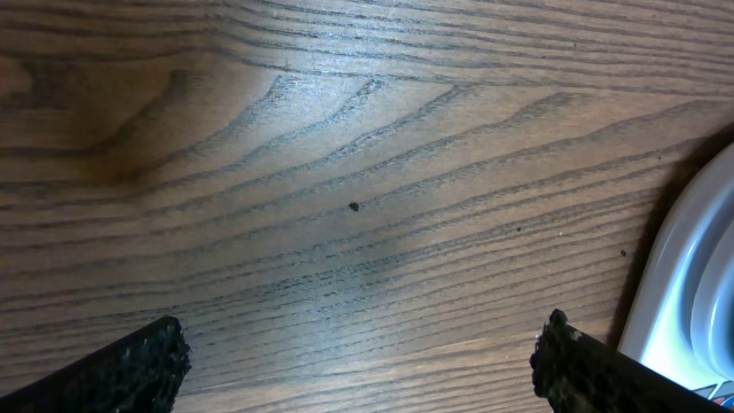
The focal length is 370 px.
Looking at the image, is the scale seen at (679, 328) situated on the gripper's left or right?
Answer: Right.
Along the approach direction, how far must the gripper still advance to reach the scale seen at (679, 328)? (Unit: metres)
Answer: 0.076 m.
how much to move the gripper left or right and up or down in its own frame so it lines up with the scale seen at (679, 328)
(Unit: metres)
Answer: Right by 0.165 m, then down by 0.071 m.
